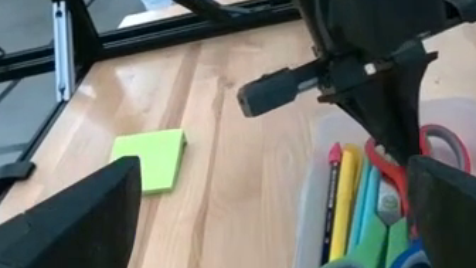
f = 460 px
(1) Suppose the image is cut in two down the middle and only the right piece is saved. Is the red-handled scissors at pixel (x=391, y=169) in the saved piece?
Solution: yes
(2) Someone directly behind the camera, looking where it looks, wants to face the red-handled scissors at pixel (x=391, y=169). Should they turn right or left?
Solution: right
